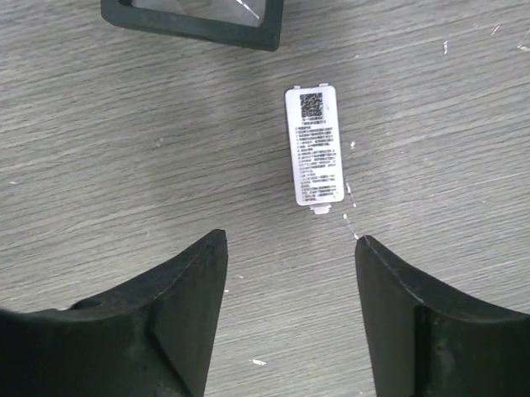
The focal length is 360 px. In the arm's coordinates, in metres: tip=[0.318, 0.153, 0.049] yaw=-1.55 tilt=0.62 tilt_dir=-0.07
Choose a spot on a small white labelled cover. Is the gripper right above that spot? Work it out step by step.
Small white labelled cover: at (314, 158)
Going straight down, the gripper lands at: (287, 214)
Error right in the image: about 0.014 m
Error up in the image: about 0.029 m
Image right, in the arm's axes = (cos(yaw), sin(yaw)) = (cos(-1.55), sin(-1.55)) = (0.021, -1.000)
Image up, in the arm's axes = (-sin(yaw), cos(yaw)) = (1.000, 0.021)
Move = error right * image right + error up * image up = 0.014 * (0.021, -1.000) + 0.029 * (1.000, 0.021) = (0.029, -0.013) m
New position = tip + move = (0.318, 0.153) + (0.029, -0.013) = (0.347, 0.140) m
Length of the move = sqrt(0.029^2 + (-0.013)^2) = 0.032 m
Lined up (within 0.02 m)? 0.032 >= 0.02, so no
